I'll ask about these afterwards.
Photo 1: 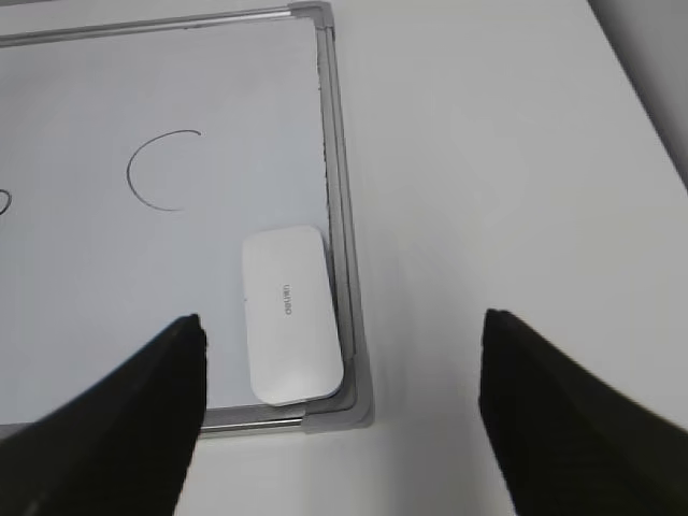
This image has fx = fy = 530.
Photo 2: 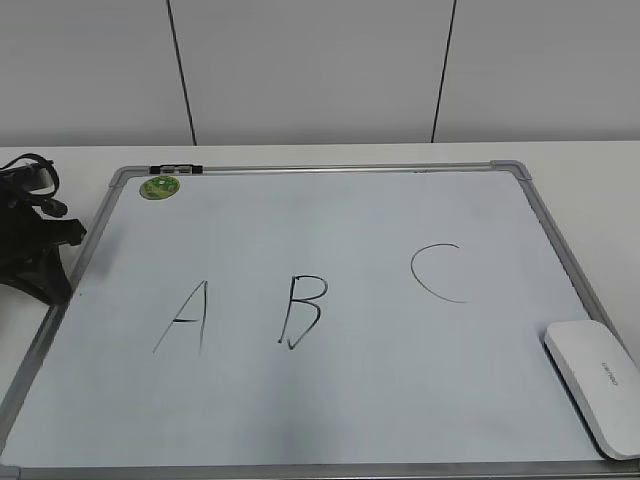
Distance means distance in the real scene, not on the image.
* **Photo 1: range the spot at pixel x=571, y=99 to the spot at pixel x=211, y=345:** 369 mm
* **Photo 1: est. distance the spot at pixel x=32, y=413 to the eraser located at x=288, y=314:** 173 mm
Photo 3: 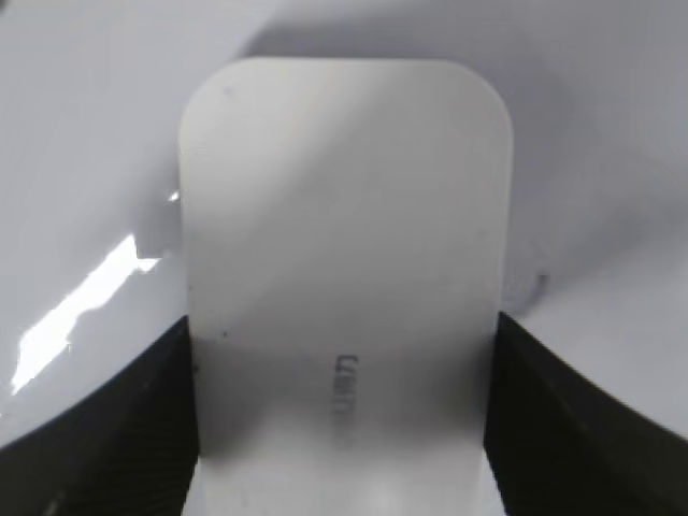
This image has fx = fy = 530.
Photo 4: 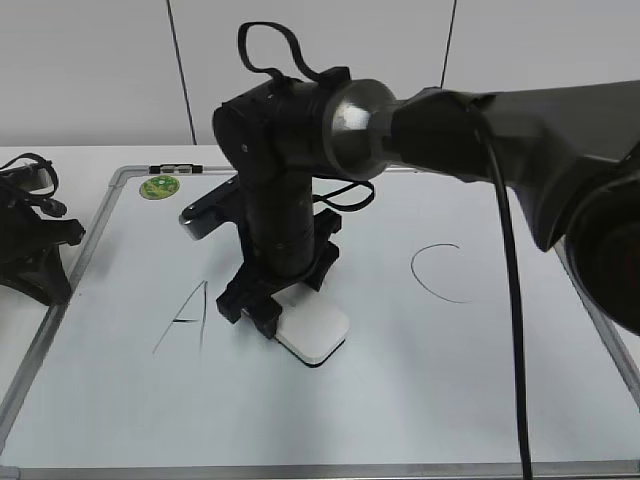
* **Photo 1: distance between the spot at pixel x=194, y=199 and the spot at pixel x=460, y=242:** 216 mm
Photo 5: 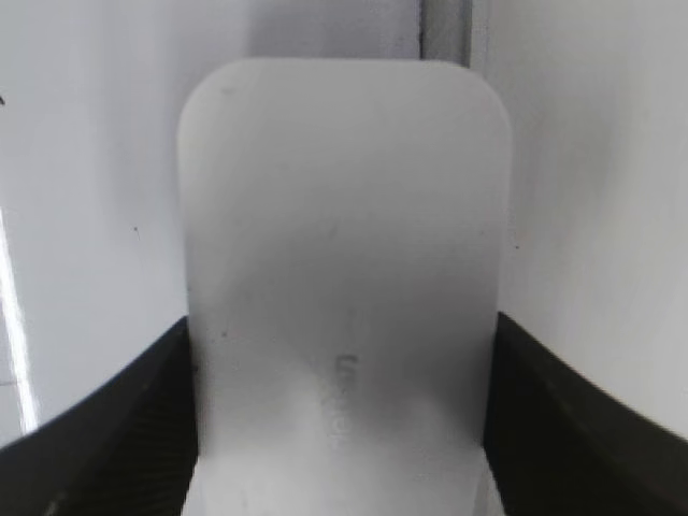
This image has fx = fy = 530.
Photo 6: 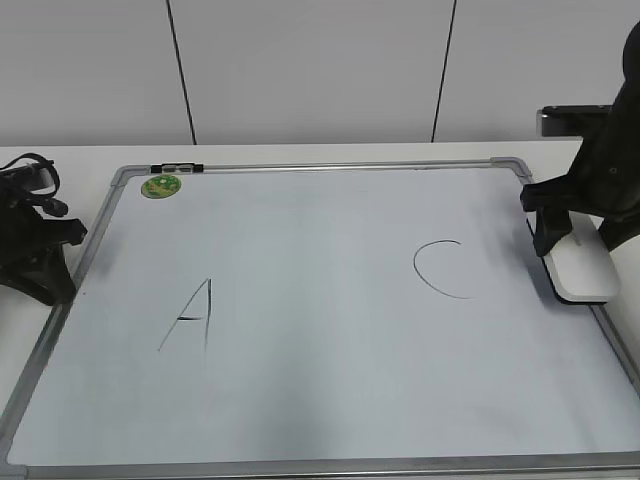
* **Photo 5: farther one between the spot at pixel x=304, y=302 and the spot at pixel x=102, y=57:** the spot at pixel x=102, y=57
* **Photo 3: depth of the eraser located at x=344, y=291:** 104 mm
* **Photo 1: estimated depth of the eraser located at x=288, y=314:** 340 mm
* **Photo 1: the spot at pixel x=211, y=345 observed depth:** 355 mm
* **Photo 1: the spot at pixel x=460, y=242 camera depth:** 393 mm
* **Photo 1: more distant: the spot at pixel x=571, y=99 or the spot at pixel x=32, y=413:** the spot at pixel x=571, y=99
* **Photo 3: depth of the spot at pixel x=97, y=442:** 72 mm
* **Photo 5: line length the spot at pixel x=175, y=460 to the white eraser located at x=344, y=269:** 46 mm
